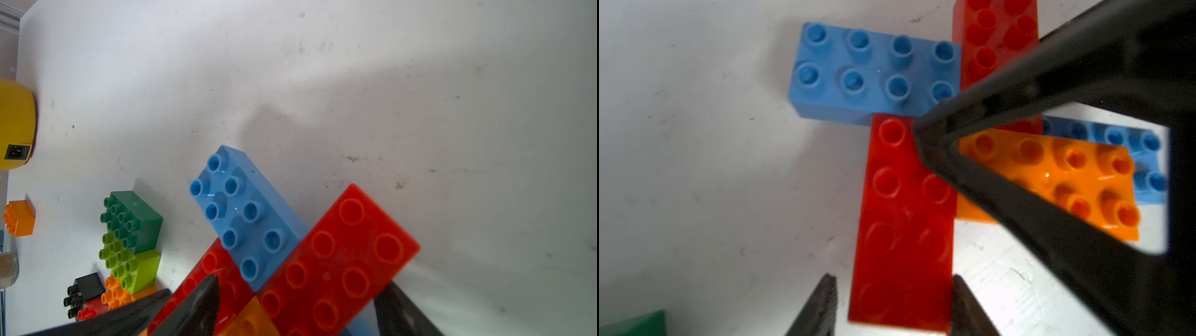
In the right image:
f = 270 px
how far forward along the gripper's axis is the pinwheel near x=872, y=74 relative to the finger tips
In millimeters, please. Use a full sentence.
The fingertips would draw even with the pinwheel near x=872, y=74 after a forward move of 43 mm.
